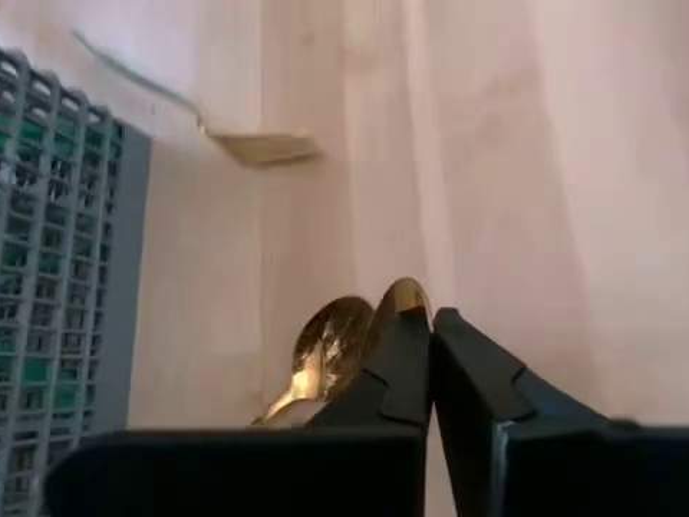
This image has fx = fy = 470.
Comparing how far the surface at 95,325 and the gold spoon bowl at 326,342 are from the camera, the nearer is the gold spoon bowl at 326,342.
